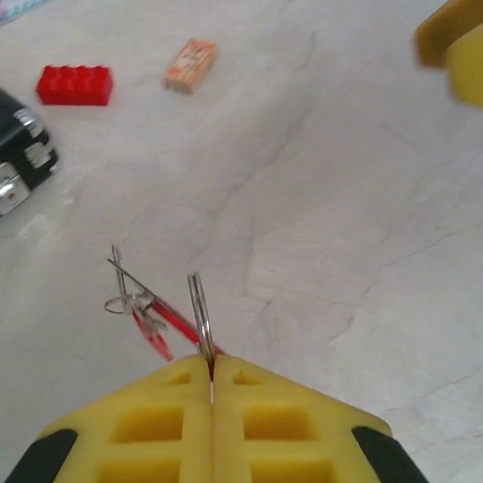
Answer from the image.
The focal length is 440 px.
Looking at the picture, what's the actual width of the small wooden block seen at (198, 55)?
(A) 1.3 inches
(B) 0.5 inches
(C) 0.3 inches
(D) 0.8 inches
(A)
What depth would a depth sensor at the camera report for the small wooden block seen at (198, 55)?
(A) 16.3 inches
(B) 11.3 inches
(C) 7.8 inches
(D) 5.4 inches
(A)
